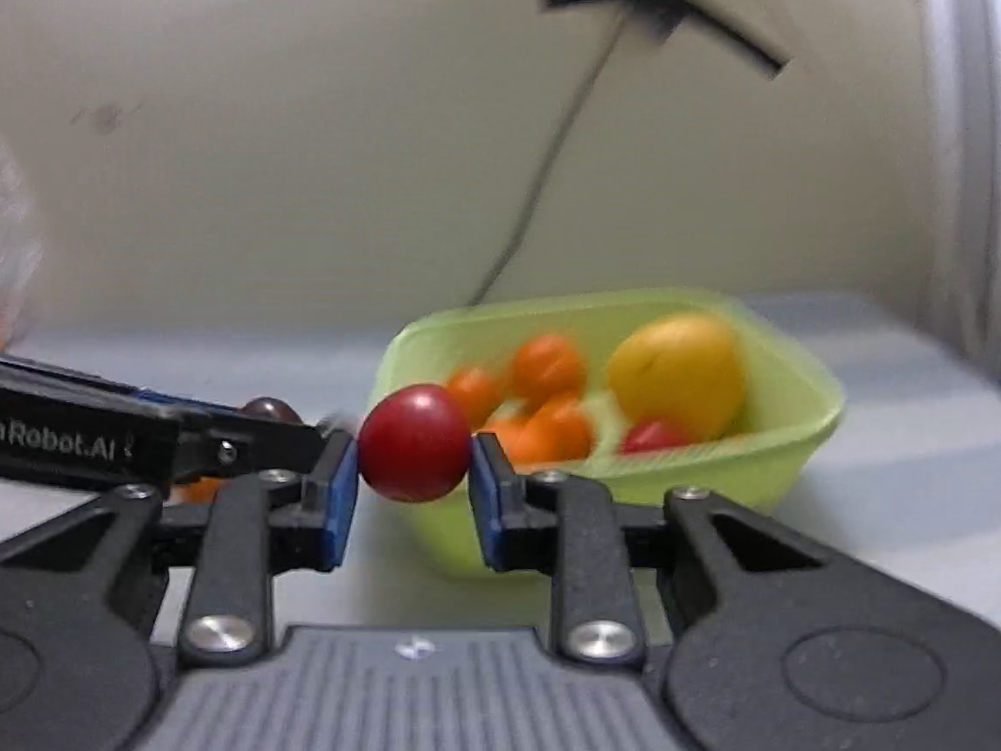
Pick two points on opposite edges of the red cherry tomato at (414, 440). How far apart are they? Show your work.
Physical size ~ 2.6 cm
Endpoints: (414, 385), (414, 502)
Size in the image = 502 - 385 = 117 px
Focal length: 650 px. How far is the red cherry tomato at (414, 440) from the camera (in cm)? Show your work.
Distance = focal length * physical size / size in the image = 650 * 2.6 / 117 = 14.4 cm
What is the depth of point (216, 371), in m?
0.481
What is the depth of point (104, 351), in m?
0.560
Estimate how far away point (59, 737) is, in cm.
3.9
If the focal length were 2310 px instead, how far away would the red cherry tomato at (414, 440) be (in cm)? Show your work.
Distance = focal length * physical size / size in the image = 2310 * 2.6 / 117 = 51.3 cm
